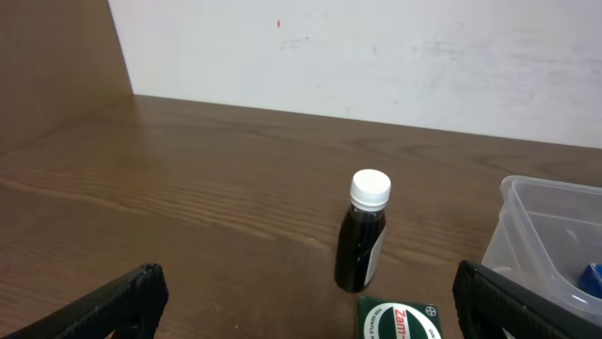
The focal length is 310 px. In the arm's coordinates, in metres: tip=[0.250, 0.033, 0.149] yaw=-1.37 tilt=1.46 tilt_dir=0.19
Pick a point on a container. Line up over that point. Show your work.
Container: pixel (544, 221)
Where the gripper would land: below the image
Gap right in the image ≈ 0.218 m
Gap up in the image ≈ 0.138 m
Image right, in the arm's axes = (cos(yaw), sin(yaw)) = (cos(-1.37), sin(-1.37)) = (0.199, -0.980)
Image up, in the arm's axes = (-sin(yaw), cos(yaw)) = (0.980, 0.199)
Move = gap right × image right + gap up × image up = 0.218 × (0.199, -0.980) + 0.138 × (0.980, 0.199) = (0.179, -0.186) m
New position = tip + move = (0.250, 0.033) + (0.179, -0.186) = (0.429, -0.153) m
Distance to move = √(0.179² + (-0.186)²) = 0.258 m
Lined up before the move (within 0.02 m)? 0.258 ≥ 0.02, so no
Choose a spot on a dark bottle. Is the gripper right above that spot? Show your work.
Dark bottle: pixel (362, 227)
Where the gripper would land: below the image
Gap right in the image ≈ 0.053 m
Gap up in the image ≈ 0.119 m
Image right, in the arm's axes = (cos(yaw), sin(yaw)) = (cos(-1.37), sin(-1.37)) = (0.199, -0.980)
Image up, in the arm's axes = (-sin(yaw), cos(yaw)) = (0.980, 0.199)
Move = gap right × image right + gap up × image up = 0.053 × (0.199, -0.980) + 0.119 × (0.980, 0.199) = (0.127, -0.028) m
New position = tip + move = (0.250, 0.033) + (0.127, -0.028) = (0.377, 0.005) m
Distance to move = √(0.127² + (-0.028)²) = 0.130 m
Lined up (within 0.02 m)? 0.130 ≥ 0.02, so no
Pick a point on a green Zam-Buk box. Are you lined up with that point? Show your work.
Green Zam-Buk box: pixel (391, 320)
Where the gripper would land: below the image
Gap right in the image ≈ 0.073 m
Gap up in the image ≈ 0.070 m
Image right, in the arm's axes = (cos(yaw), sin(yaw)) = (cos(-1.37), sin(-1.37)) = (0.199, -0.980)
Image up, in the arm's axes = (-sin(yaw), cos(yaw)) = (0.980, 0.199)
Move = gap right × image right + gap up × image up = 0.073 × (0.199, -0.980) + 0.070 × (0.980, 0.199) = (0.083, -0.058) m
New position = tip + move = (0.250, 0.033) + (0.083, -0.058) = (0.333, -0.025) m
Distance to move = √(0.083² + (-0.058)²) = 0.101 m
Lined up (within 0.02 m)? 0.101 ≥ 0.02, so no
